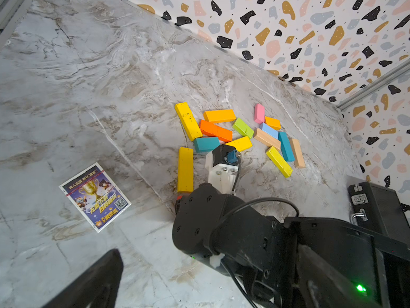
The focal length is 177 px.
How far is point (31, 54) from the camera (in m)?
0.329
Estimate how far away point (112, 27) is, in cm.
42.9
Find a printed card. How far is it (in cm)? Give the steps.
Pixel: (94, 197)
Edges: (78, 175), (115, 218)
Size in the image = sqrt((115 - 78)**2 + (218 - 175)**2) = 57 px
Physical size ~ 8.6 cm
Distance from the camera = focal length * physical size / size in the image = 177 * 8.6 / 57 = 26.7 cm
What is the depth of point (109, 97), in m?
0.365
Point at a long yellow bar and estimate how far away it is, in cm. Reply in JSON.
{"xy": [185, 169], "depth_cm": 36.6}
